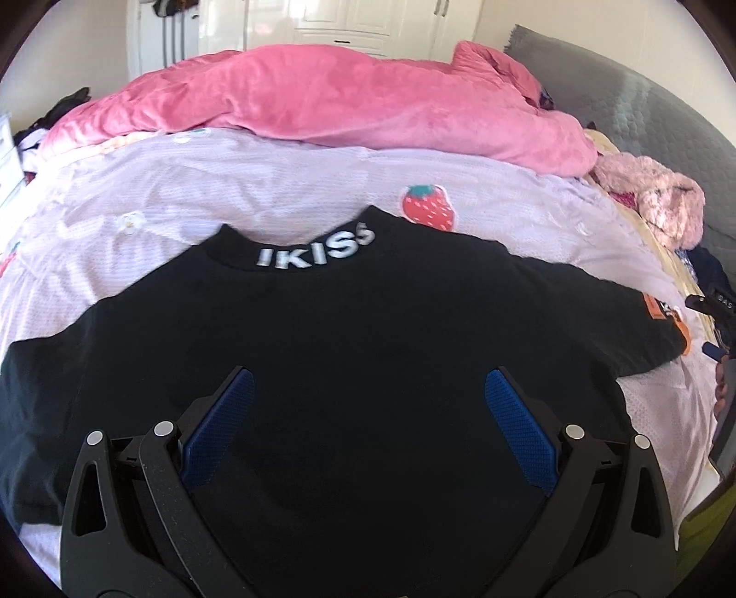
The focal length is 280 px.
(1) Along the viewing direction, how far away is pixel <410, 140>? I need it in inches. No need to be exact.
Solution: Depth: 13 in.
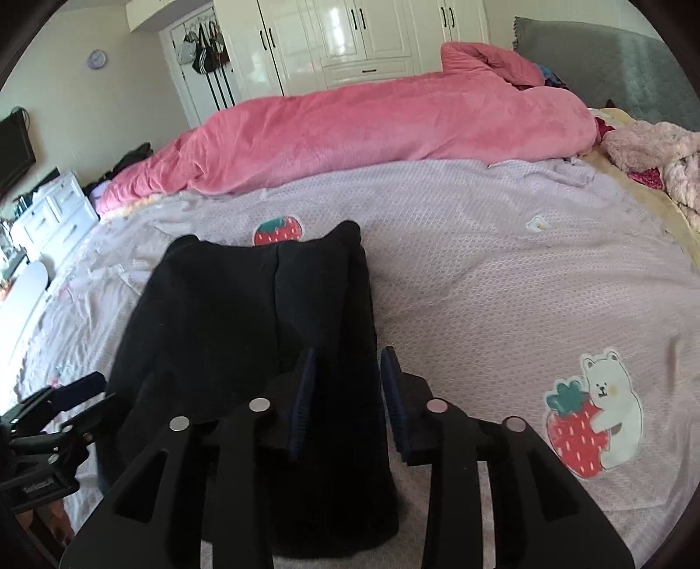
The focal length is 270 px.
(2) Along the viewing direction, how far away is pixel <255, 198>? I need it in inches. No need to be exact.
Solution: Depth: 14 in.
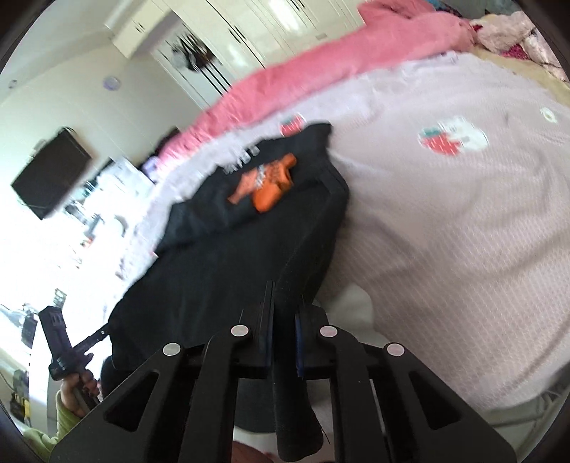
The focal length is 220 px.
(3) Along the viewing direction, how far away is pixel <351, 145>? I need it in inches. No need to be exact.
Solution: Depth: 11 in.
